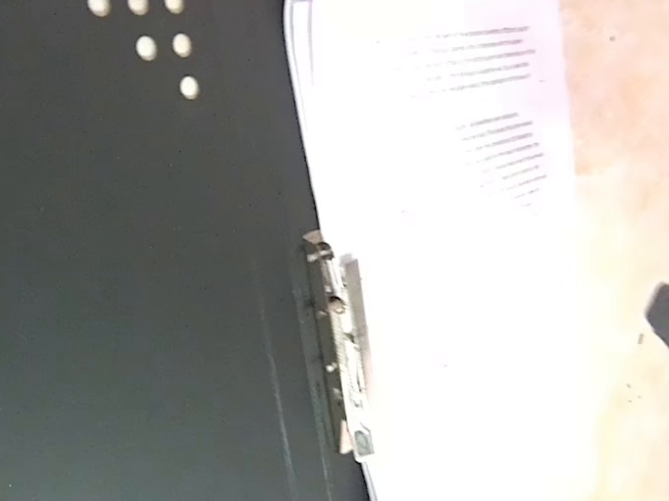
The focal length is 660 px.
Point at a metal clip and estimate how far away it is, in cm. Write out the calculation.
Location: (334, 272)
Edges: (329, 245), (358, 456)
Size in the image = √((358 − 329)² + (456 − 245)²) = 213 px
Physical size ≈ 9.6 cm
Depth = focal length × physical size ÷ size in the image = 660 × 9.6 ÷ 213 = 29.7 cm
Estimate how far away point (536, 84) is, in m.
0.410
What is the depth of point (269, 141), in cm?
27.3
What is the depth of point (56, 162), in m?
0.217
